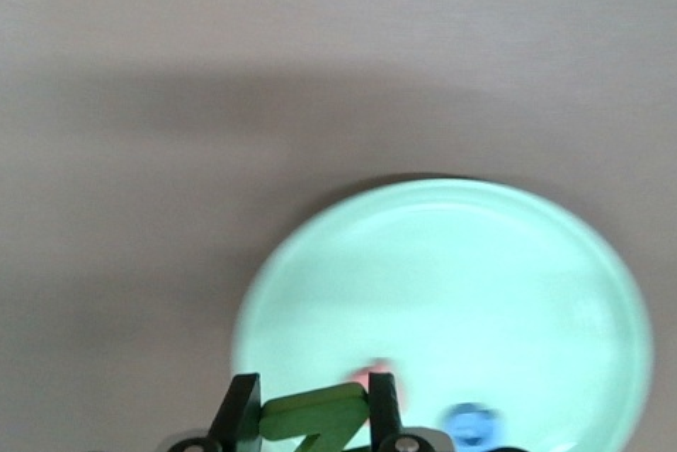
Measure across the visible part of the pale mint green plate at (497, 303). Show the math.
Real span ≈ 19.3 cm
Opposite edges: (268, 259), (650, 365)
Apparent span = √((650 - 268)² + (365 - 259)²) = 396 px
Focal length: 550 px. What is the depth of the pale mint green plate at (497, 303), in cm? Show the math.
Distance = focal length × real span / apparent span = 550 × 19.3 / 396 = 26.8 cm
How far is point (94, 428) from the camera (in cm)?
31.5
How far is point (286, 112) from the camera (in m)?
0.264
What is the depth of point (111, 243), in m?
0.286
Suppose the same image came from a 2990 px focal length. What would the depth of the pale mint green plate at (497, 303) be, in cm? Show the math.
Distance = focal length × real span / apparent span = 2990 × 19.3 / 396 = 145.7 cm
